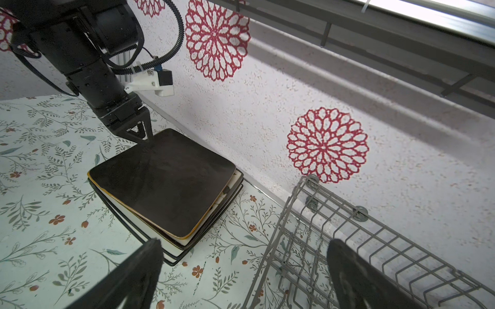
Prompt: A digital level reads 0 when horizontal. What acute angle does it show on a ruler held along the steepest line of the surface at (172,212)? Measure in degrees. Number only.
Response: 3

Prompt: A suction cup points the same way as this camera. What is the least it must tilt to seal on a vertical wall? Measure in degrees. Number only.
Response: 35

